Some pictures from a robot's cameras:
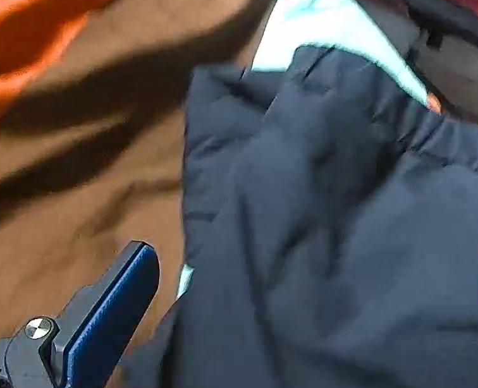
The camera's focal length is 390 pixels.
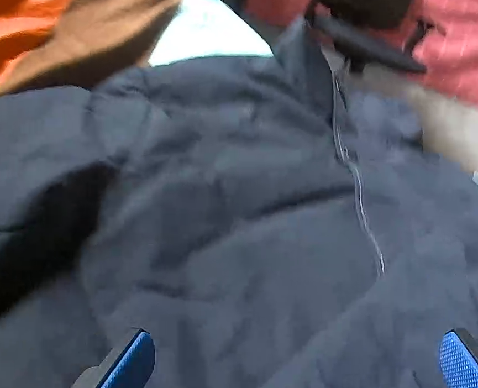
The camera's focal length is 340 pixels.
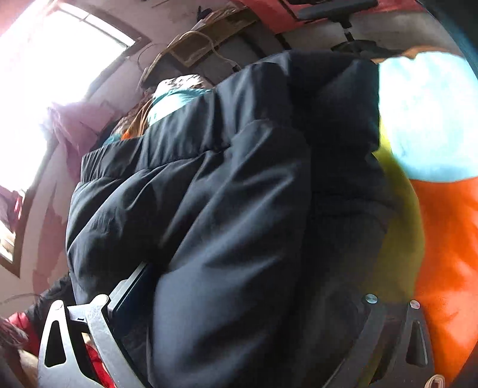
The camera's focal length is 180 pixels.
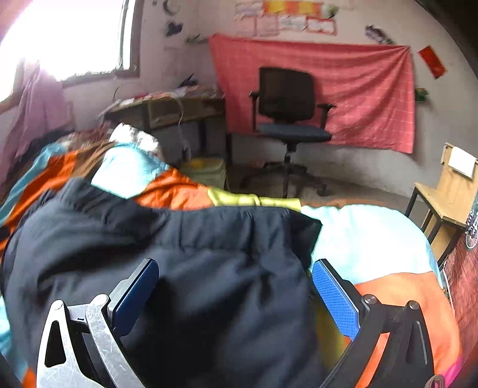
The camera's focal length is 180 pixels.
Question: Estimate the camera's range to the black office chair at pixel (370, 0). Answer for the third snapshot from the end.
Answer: around 131.8 centimetres

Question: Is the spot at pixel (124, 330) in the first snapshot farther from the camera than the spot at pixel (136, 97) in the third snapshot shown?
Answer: no

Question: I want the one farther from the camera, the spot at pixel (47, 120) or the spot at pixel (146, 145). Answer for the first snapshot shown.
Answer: the spot at pixel (146, 145)

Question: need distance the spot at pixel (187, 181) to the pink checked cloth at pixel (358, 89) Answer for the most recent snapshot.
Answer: around 158.7 centimetres

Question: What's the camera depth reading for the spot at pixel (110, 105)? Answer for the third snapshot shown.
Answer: around 74.9 centimetres

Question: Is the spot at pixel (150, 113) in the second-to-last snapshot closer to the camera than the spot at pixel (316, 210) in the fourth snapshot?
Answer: no

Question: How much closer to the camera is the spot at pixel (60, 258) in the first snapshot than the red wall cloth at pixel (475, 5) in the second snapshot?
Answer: 105.9 centimetres

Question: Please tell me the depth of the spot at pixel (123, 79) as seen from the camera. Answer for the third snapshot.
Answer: around 75.4 centimetres

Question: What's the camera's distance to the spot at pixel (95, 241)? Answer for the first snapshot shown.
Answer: around 23.4 centimetres

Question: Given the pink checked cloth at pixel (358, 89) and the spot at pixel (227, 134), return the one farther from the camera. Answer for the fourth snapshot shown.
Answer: the spot at pixel (227, 134)

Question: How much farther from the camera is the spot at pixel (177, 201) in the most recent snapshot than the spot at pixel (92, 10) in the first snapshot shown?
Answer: 8.1 centimetres

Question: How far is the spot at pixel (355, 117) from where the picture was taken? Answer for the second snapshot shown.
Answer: around 38.3 centimetres

